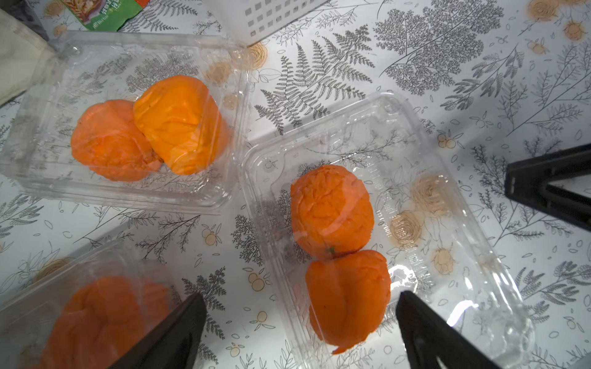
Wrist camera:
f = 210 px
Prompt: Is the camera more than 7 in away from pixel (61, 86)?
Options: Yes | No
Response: Yes

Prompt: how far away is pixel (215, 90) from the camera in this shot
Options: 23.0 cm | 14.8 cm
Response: 23.0 cm

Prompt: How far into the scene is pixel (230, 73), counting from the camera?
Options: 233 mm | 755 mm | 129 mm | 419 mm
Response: 233 mm

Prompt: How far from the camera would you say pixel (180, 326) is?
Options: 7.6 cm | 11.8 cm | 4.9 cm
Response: 7.6 cm

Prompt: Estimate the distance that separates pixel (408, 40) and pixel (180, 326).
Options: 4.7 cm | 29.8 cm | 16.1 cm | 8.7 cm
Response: 29.8 cm

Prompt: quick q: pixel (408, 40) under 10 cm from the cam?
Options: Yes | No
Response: No

